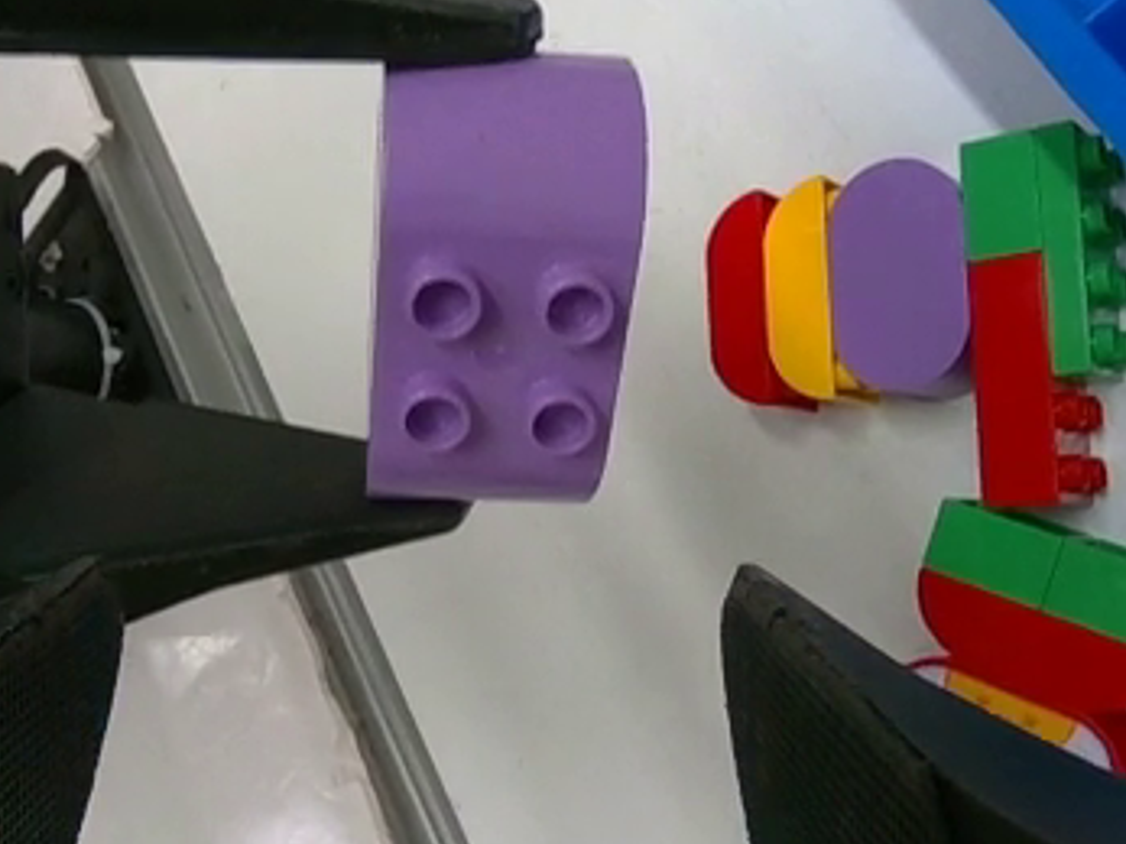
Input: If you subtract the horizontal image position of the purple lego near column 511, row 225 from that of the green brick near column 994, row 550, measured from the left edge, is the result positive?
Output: Yes.
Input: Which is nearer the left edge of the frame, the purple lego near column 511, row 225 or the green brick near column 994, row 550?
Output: The purple lego.
